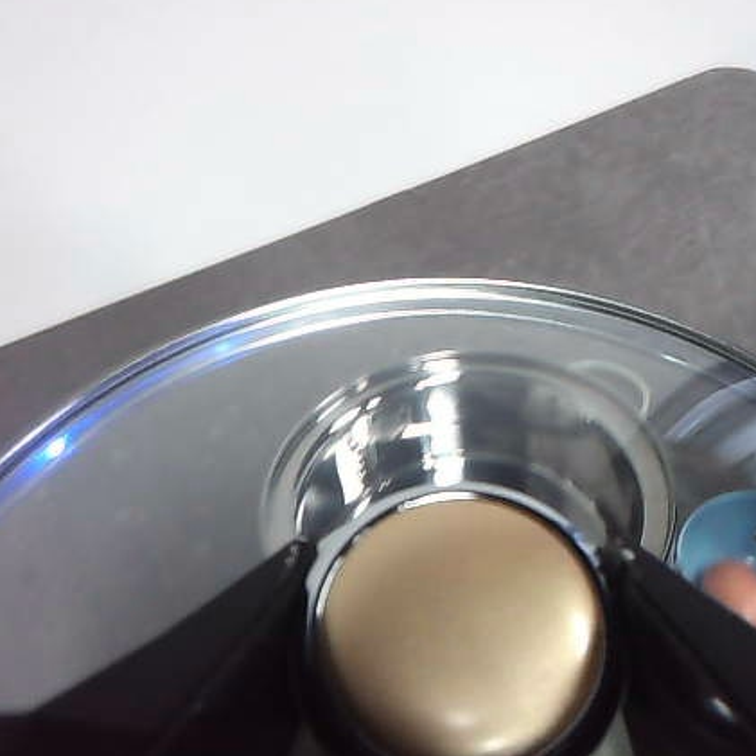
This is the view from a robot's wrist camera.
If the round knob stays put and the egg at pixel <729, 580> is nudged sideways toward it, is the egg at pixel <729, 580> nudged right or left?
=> Left
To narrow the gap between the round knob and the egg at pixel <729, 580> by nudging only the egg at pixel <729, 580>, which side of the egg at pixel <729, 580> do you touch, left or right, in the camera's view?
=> Right
